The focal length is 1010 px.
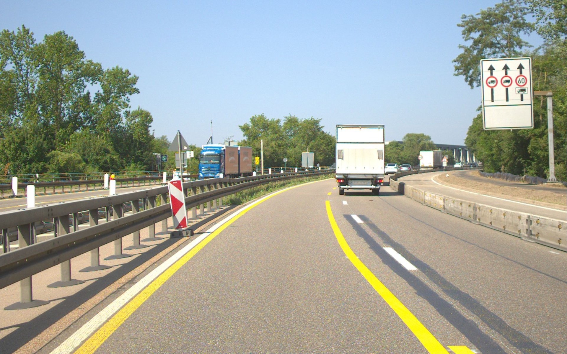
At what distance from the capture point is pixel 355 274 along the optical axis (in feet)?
44.8

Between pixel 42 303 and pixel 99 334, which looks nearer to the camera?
pixel 99 334

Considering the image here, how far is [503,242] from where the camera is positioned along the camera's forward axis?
1943 cm

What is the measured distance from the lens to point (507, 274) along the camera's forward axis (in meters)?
13.9

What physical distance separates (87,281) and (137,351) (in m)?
5.28

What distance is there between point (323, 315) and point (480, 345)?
6.97 ft

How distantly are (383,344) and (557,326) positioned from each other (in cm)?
202

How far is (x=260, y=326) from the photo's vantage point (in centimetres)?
946

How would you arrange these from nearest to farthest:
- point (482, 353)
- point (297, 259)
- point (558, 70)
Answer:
point (482, 353)
point (297, 259)
point (558, 70)

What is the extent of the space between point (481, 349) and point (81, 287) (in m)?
6.00

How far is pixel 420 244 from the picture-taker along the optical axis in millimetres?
18826

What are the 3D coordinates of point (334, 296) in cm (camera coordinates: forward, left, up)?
(1139, -60, -138)

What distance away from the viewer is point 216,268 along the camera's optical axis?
14429 millimetres

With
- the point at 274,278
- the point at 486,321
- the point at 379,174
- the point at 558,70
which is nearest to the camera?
the point at 486,321

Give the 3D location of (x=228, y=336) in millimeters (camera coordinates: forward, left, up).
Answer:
(8788, 462, -1410)

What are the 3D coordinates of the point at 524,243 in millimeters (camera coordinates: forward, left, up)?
(19384, -4652, -1327)

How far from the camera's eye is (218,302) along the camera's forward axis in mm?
11033

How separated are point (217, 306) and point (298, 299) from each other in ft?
3.30

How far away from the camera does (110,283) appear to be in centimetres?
1279

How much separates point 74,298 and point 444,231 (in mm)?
12304

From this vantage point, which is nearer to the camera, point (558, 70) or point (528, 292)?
point (528, 292)

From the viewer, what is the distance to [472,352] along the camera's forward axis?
8.39 meters

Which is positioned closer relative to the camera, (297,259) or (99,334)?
(99,334)
